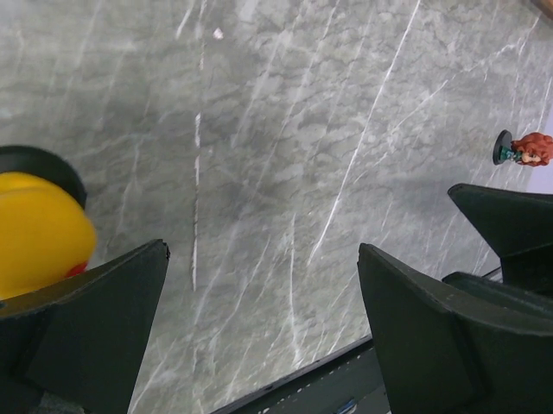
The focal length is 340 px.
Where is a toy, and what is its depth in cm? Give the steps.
Pixel: (532, 151)
Opposite edges: (522, 163), (523, 136)
Span in the image = sqrt((523 - 522)**2 + (163 - 136)**2) = 27 px
Physical span ~ 3.5 cm
Depth = focal length * physical span / span in the image = 340 * 3.5 / 27 = 44.1 cm
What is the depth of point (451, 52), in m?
0.32
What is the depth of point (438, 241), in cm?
40.4
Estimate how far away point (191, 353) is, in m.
0.22
